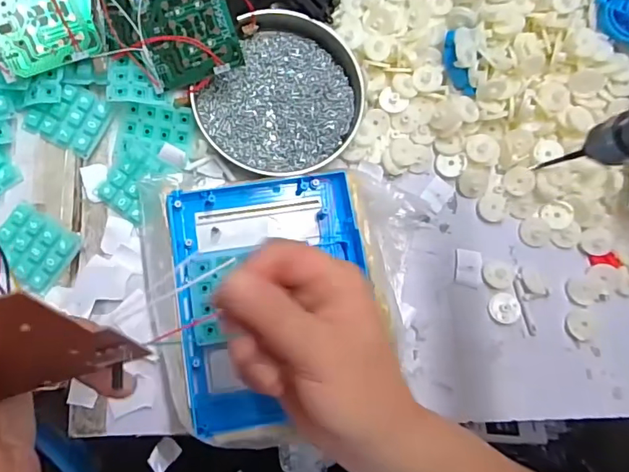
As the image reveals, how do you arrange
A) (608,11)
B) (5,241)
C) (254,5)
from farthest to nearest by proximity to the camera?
(608,11)
(254,5)
(5,241)

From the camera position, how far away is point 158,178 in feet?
1.151

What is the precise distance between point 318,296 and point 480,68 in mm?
266

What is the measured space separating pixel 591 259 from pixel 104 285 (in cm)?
39.4

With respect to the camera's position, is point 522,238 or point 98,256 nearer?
point 98,256

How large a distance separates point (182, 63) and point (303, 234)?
159 mm

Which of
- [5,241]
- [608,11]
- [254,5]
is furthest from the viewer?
[608,11]

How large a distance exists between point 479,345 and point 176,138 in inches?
11.42

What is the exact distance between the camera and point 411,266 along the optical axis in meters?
0.411

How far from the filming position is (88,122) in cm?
34.8

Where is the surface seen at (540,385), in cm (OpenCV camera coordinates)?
(17.0, 11.3, 42.4)

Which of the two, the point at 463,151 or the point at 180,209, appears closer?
the point at 180,209

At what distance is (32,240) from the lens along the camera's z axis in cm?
33.4

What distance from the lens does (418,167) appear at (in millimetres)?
421

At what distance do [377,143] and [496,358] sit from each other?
192 millimetres

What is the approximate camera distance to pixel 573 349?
0.432 meters

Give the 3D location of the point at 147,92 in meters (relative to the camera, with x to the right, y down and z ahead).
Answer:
(-0.130, -0.112, 0.353)

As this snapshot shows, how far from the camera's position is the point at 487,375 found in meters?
0.417

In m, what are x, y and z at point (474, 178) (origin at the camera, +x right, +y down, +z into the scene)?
(0.127, -0.049, 0.418)

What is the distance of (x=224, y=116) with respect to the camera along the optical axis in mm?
383

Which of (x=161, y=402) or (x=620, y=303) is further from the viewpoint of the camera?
(x=620, y=303)

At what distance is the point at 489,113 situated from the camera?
41.5cm

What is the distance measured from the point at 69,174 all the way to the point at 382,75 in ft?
0.877
